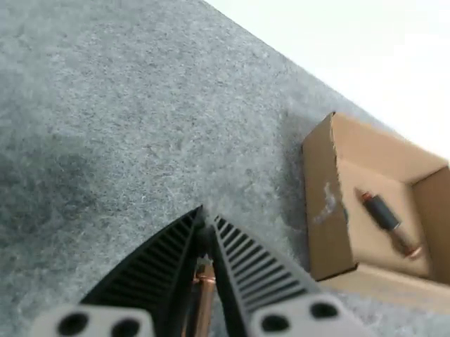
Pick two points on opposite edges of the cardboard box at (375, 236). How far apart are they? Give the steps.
Actual size: about 15.2 cm
Edges: (375, 128), (375, 295)
Apparent size = 295 - 128 = 167 px
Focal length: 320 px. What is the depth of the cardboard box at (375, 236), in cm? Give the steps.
Depth = focal length * actual size / apparent size = 320 * 15.2 / 167 = 29.1 cm
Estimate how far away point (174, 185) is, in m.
0.245
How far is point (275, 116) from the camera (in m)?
0.340
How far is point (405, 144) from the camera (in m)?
0.318
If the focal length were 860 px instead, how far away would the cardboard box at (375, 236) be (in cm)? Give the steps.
Depth = focal length * actual size / apparent size = 860 * 15.2 / 167 = 78.3 cm
